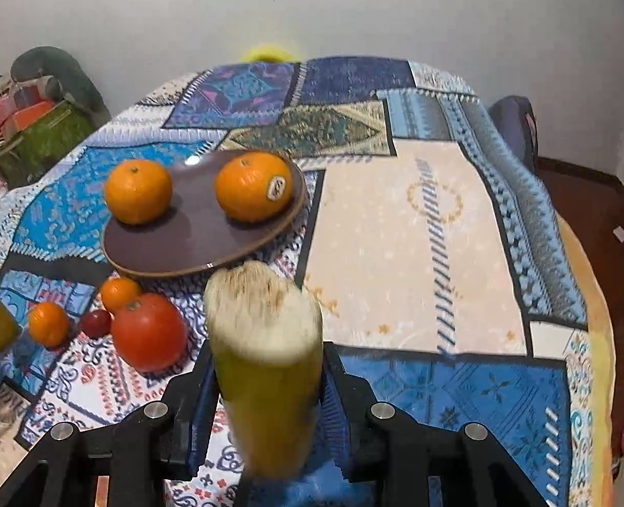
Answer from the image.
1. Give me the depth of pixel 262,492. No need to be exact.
5 in.
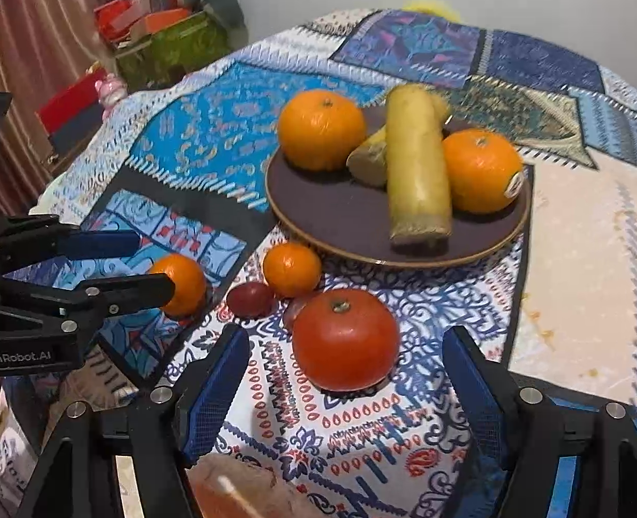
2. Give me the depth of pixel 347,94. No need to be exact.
14 in.
